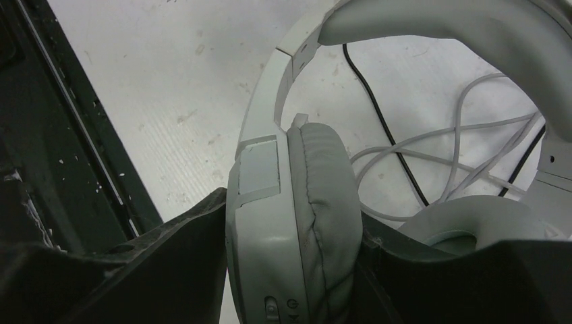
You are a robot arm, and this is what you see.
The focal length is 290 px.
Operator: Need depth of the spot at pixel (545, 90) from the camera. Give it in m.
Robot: 0.142 m
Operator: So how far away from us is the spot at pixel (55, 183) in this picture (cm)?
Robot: 26.8 cm
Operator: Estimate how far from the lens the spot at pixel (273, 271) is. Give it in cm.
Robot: 8.2 cm
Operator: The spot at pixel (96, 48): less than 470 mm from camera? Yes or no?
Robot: Yes
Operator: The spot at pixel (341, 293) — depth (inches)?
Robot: 3.4 in
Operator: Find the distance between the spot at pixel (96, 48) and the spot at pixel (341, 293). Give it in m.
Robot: 0.321 m
